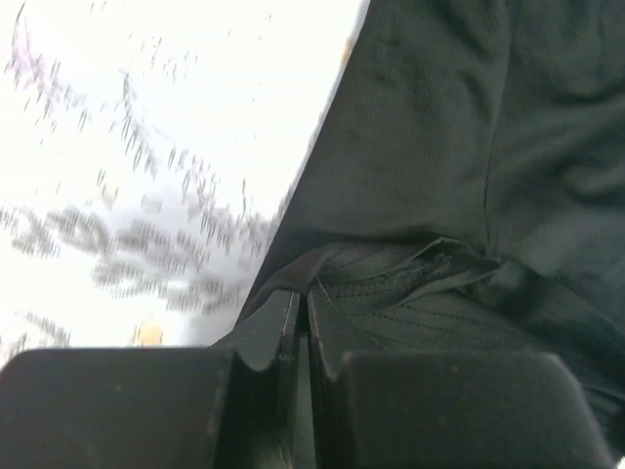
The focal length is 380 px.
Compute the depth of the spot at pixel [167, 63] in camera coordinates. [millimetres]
Roughly 147 millimetres
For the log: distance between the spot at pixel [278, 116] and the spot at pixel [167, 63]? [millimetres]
Roughly 47 millimetres
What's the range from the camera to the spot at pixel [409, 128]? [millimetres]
Roughly 169 millimetres
